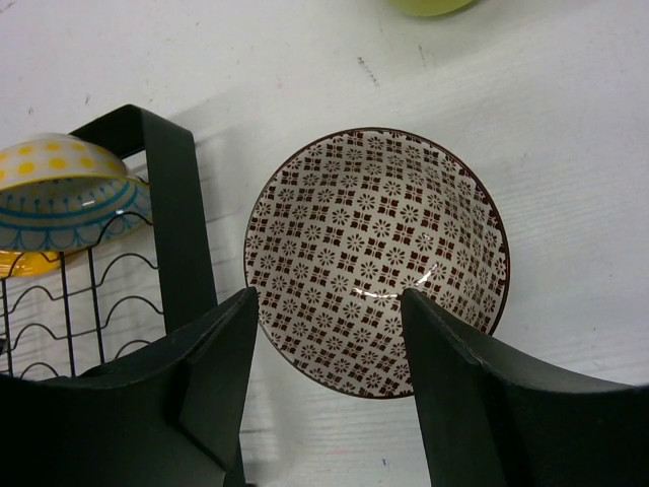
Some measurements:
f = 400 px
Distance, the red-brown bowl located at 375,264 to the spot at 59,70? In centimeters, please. About 42.0 cm.
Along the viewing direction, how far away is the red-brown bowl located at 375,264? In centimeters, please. That's 20.9 cm.
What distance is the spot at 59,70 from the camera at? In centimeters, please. Depth: 41.4 cm.
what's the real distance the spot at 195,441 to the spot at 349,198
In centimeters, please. Roughly 14.2 cm in a straight line.
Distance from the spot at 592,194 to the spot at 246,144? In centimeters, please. Straight line: 23.6 cm.
